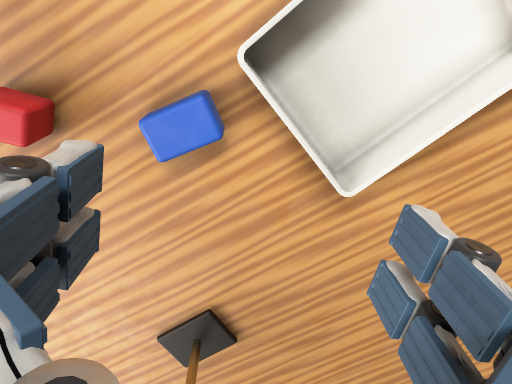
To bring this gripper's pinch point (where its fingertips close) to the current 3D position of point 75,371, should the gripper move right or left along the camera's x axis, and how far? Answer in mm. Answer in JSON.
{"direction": "left", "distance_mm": 22}

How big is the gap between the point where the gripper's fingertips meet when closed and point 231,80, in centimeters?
35.9

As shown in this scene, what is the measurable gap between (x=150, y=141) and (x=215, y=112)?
9.0 centimetres

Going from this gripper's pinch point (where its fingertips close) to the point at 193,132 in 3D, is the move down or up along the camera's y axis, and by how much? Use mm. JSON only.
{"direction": "up", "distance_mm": 89}

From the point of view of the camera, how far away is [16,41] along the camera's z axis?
0.441 meters

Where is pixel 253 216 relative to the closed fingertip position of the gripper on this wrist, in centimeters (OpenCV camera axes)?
(-0.1, 2.4, 40.4)

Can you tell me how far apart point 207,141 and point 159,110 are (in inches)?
2.81

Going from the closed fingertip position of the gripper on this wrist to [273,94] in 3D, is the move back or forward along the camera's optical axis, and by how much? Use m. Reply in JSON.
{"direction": "forward", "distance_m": 0.319}

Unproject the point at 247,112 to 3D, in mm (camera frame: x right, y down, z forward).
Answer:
(-12, -109, 486)

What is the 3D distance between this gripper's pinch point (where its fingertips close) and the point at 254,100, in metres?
0.359

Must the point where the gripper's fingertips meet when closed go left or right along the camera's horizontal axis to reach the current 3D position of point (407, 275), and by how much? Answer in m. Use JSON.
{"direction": "right", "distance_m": 0.066}

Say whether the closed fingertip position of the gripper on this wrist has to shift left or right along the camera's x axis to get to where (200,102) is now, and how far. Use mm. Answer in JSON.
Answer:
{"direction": "left", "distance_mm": 65}

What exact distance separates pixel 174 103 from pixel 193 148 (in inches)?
2.42

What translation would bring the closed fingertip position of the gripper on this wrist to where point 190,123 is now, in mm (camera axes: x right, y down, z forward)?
(-79, -100, 291)

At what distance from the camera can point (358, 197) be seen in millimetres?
544

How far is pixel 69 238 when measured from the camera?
12.2 cm

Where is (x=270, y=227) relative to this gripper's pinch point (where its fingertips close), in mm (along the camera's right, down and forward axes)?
(26, 42, 413)

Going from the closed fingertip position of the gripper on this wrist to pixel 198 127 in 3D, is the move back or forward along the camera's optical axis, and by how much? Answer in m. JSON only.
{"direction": "forward", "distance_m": 0.293}

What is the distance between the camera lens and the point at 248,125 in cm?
49.3

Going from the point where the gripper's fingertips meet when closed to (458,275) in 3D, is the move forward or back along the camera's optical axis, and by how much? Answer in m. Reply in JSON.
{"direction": "back", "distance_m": 0.040}
